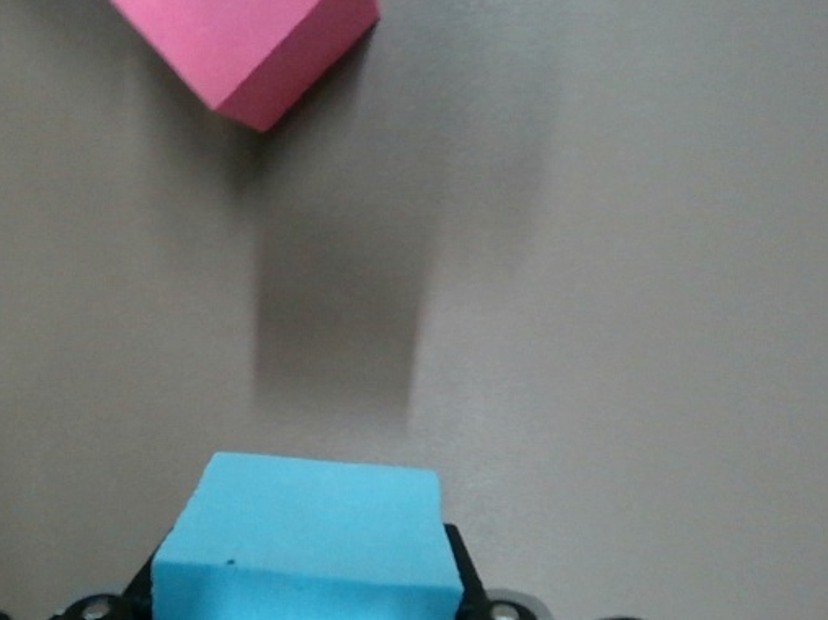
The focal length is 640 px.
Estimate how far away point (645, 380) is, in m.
0.24
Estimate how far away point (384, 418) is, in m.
0.26
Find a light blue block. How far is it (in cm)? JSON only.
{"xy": [309, 589], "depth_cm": 11.8}
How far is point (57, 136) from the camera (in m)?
0.24
